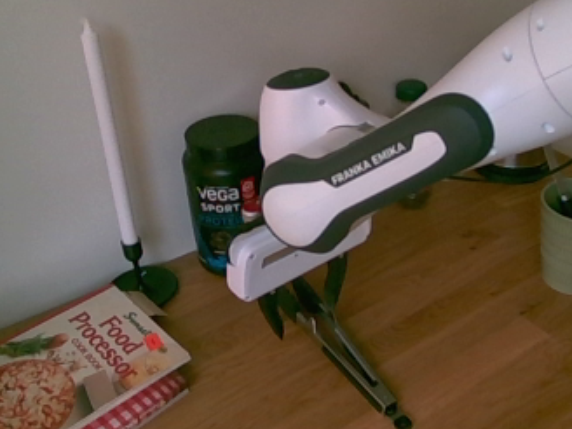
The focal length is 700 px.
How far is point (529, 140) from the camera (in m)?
0.55
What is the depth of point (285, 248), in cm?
81.8
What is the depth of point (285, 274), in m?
0.83
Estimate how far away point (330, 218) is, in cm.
62.8
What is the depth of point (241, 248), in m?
0.79
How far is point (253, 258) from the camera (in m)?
0.79
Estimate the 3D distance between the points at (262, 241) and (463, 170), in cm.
30.5
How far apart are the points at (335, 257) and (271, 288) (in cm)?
10.5
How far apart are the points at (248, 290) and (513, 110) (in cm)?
40.4
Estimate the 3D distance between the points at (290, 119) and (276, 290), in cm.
23.3
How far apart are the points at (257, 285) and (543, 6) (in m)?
0.46
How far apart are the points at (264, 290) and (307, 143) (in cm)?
19.6
